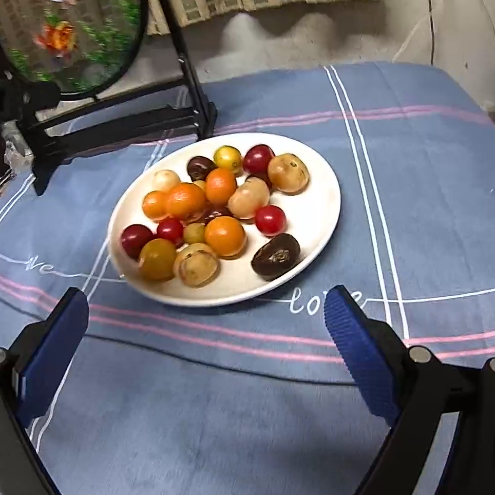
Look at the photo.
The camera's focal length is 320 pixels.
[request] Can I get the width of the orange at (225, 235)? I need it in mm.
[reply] It measures about 40 mm.
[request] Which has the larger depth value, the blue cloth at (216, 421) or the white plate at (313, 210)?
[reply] The white plate is the more distant one.
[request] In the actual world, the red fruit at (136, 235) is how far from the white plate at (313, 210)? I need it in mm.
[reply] ~184 mm
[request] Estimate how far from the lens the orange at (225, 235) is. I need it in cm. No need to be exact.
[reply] About 29 cm.
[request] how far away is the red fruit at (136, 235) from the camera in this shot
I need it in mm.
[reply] 318 mm.
